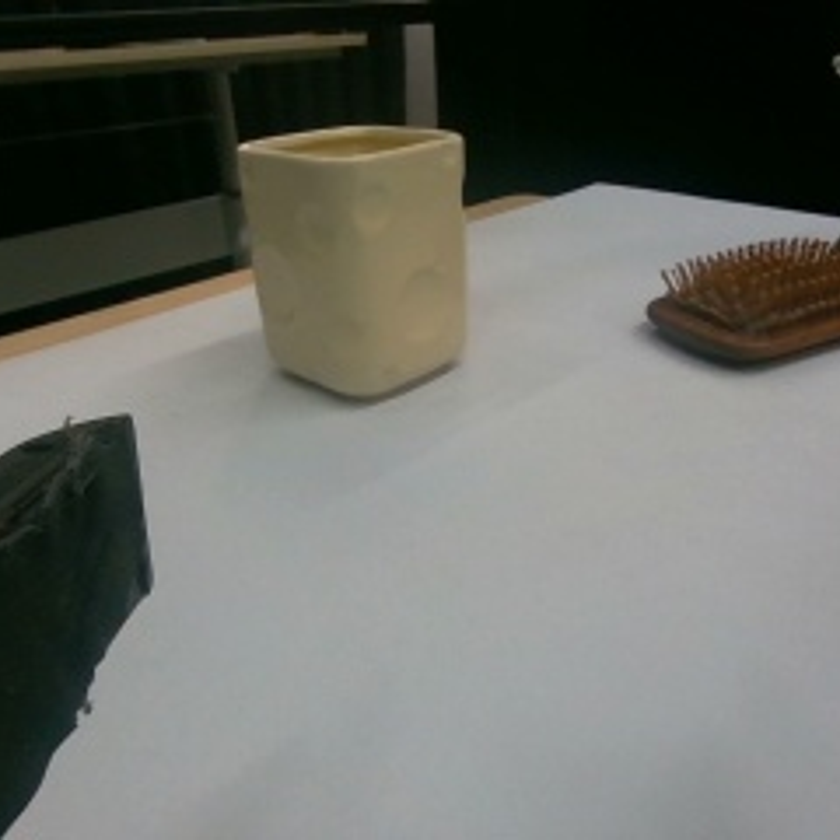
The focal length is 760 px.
Query: Which way, right or left in the camera's view, would the hairbrush move if kicked on the side turned toward the cream square cup?
Result: right
Query: If the arm must stay on the far side of the cream square cup from the hairbrush, which side of the cream square cup should it be on, right or left?
Result: left
